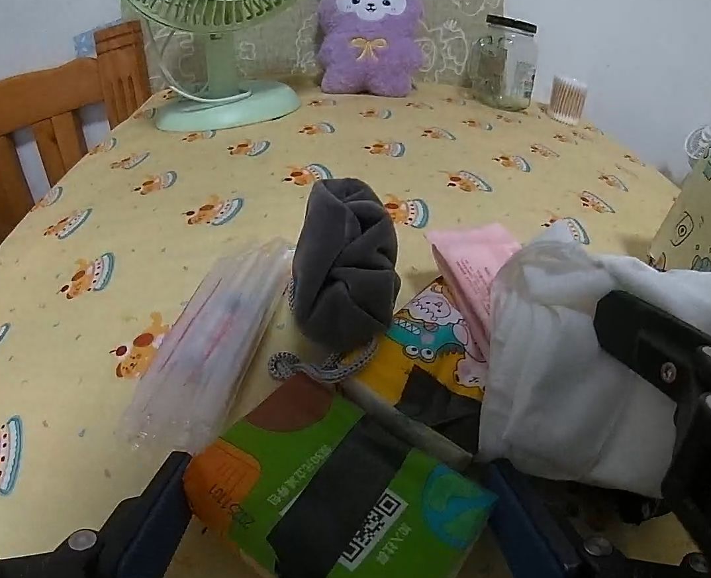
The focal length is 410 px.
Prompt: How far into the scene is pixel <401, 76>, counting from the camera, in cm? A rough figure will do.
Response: I'd say 49 centimetres.

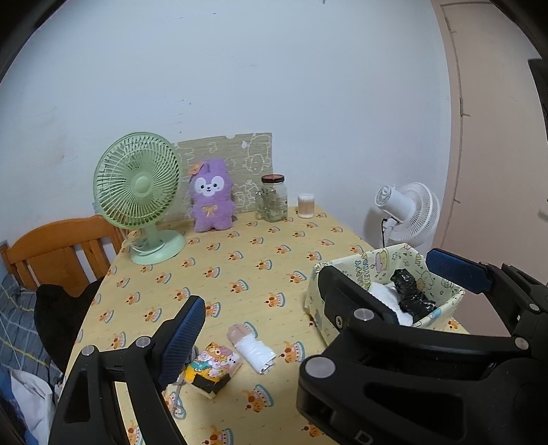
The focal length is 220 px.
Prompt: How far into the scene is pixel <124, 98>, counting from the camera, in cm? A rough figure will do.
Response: I'd say 49 centimetres.

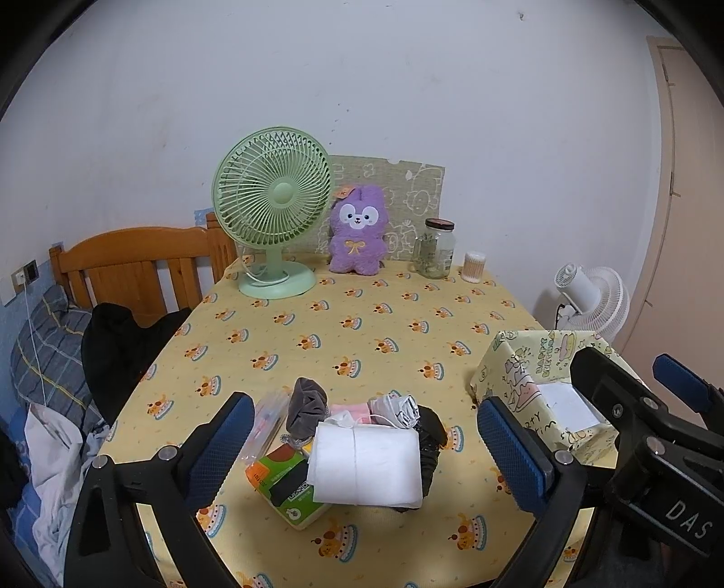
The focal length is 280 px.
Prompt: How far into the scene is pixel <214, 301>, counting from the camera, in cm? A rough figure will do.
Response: I'd say 50 centimetres.

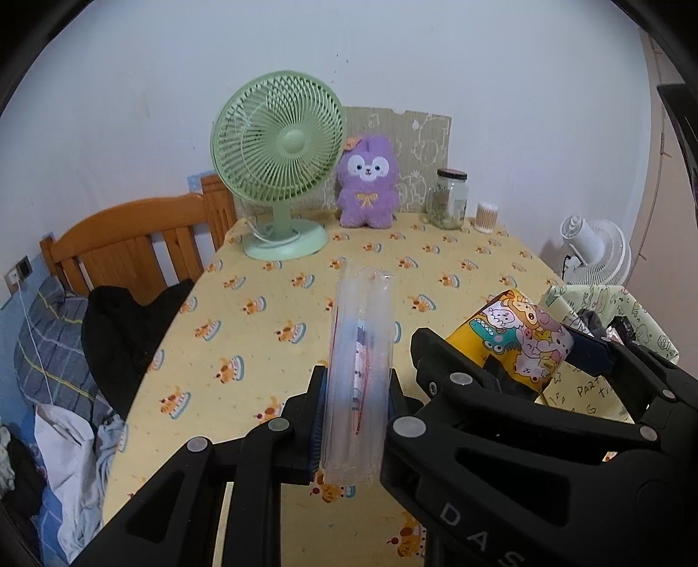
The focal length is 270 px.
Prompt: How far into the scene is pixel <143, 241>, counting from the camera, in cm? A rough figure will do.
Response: I'd say 61 centimetres.

